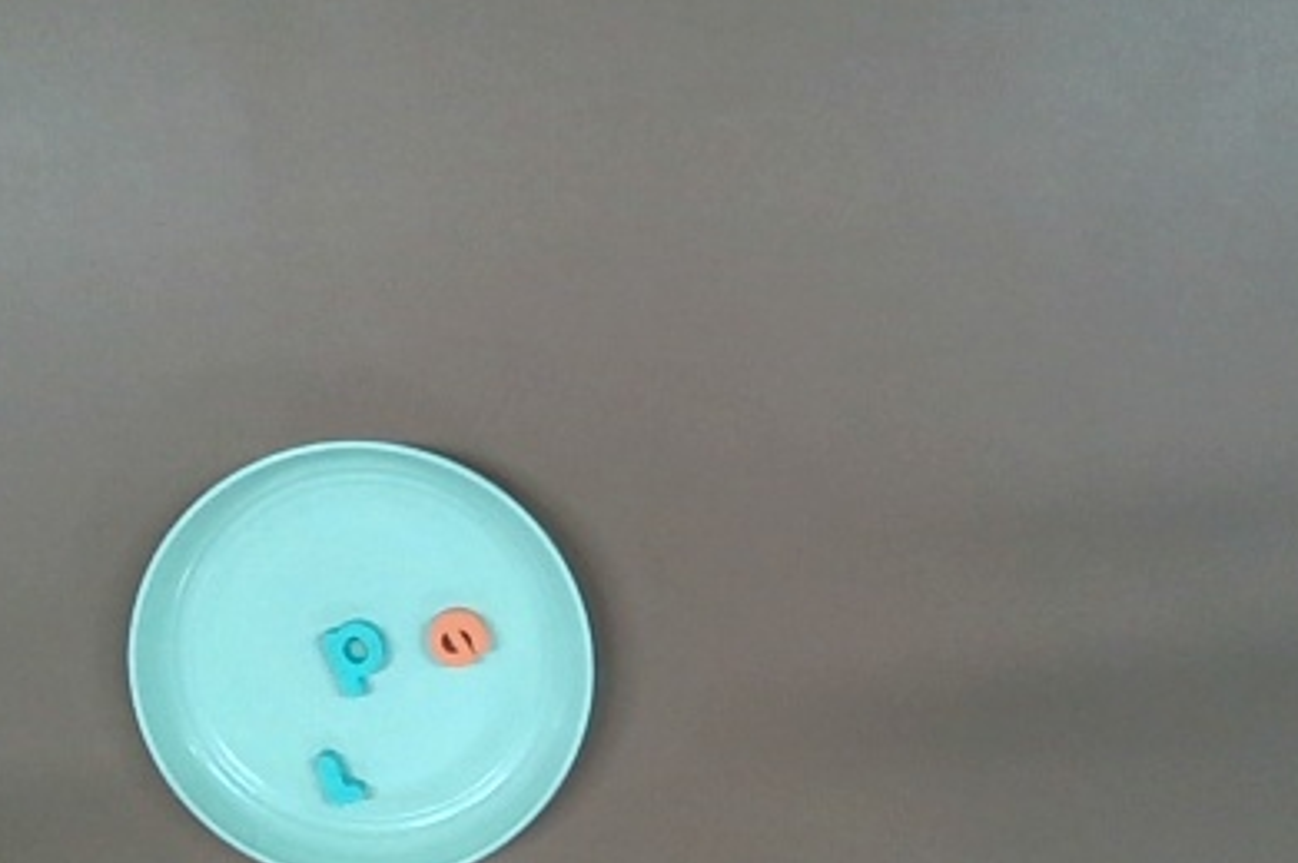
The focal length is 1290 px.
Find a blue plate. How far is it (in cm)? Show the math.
Pixel: (363, 655)
Endpoints: (131, 663), (592, 663)
Size in pixels = 592 - 131 = 461 px
Actual size ≈ 19.8 cm
Distance from the camera = focal length × actual size / size in pixels = 1290 × 19.8 / 461 = 55.4 cm
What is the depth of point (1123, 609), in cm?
56.1
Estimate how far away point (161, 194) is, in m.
0.531
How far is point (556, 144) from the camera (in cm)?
52.3
